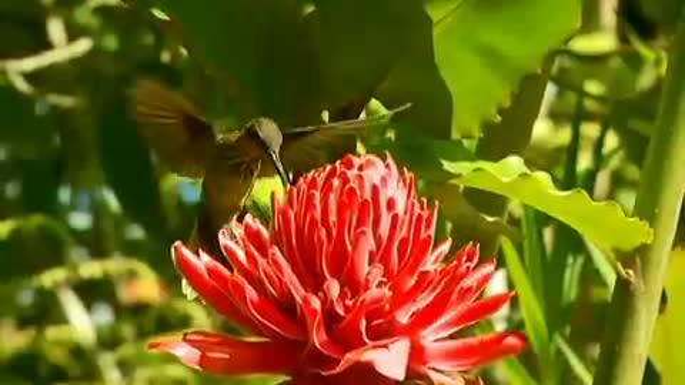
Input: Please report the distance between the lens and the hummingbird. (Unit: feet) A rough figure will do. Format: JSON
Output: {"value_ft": 4}
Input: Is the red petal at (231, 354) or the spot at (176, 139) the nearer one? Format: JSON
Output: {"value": "red petal at (231, 354)"}
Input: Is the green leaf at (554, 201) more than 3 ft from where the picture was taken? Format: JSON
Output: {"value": true}
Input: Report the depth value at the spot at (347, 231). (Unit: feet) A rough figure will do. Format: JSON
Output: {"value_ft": 4}
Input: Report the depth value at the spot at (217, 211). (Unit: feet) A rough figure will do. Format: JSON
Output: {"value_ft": 4}
